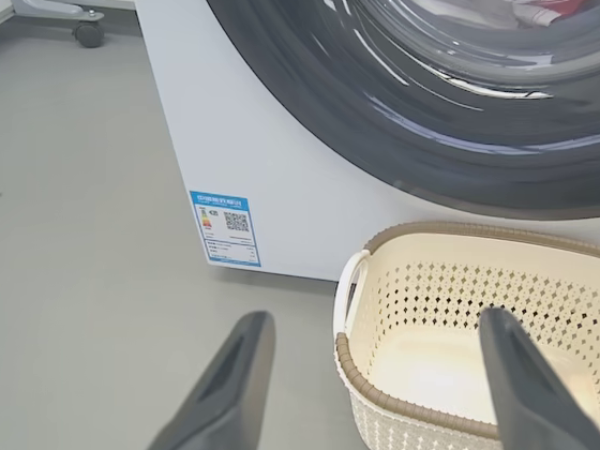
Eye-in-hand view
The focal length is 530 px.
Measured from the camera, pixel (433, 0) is 42.8 centimetres away.
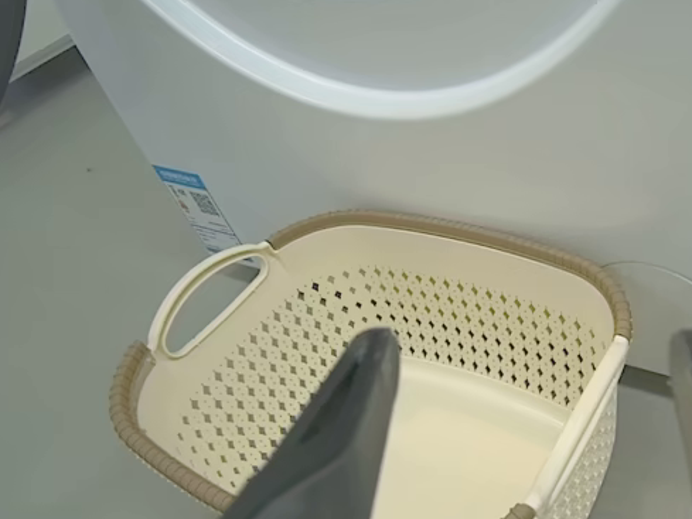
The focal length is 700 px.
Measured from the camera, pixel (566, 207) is 44.5 centimetres away.
